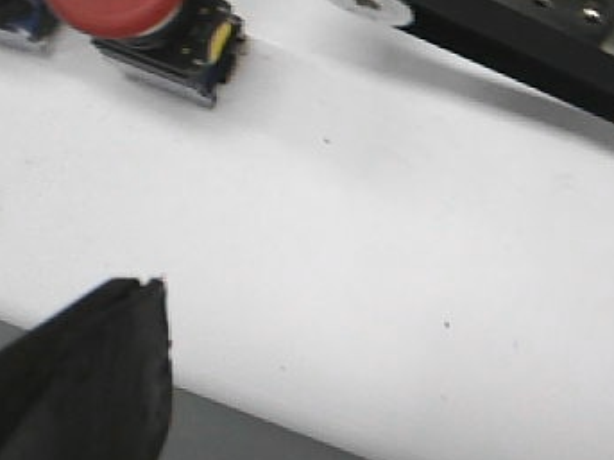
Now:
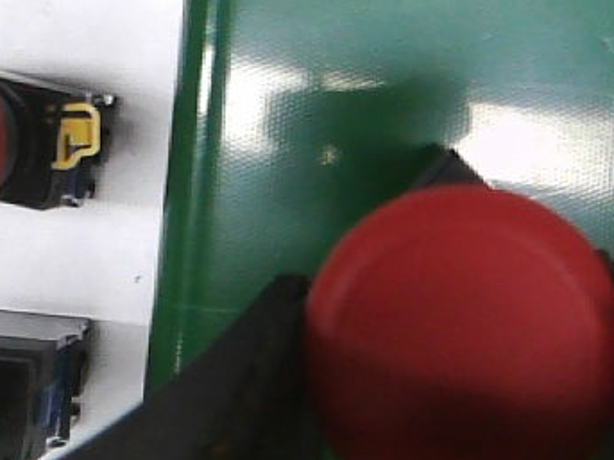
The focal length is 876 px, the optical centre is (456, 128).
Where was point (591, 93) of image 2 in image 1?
out of view
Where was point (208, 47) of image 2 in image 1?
out of view
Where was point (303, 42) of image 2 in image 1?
out of view
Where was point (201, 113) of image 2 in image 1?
out of view
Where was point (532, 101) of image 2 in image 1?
out of view
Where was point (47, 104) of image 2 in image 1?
out of view
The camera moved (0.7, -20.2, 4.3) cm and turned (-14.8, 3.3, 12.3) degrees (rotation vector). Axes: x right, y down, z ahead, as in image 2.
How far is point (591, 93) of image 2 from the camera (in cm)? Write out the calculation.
In image 1: out of view, so can't triangulate
Depth by eye: about 18.1 cm
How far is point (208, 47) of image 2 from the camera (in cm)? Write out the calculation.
In image 1: out of view, so can't triangulate
Depth by eye: about 17.8 cm
